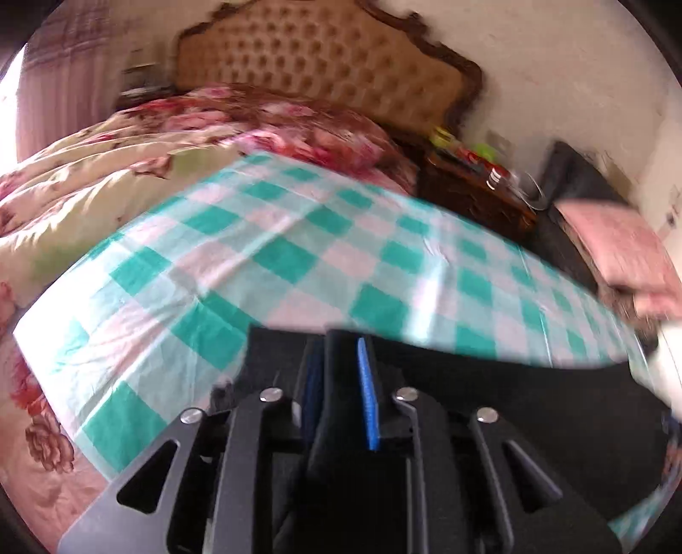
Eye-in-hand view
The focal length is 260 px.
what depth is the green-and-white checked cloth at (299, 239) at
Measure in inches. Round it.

13 inches.

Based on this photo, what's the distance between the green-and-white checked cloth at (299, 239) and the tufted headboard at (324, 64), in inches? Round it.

52 inches.

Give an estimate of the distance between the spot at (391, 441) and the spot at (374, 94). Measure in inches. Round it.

57 inches.

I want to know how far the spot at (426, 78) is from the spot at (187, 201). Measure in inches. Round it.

50 inches.

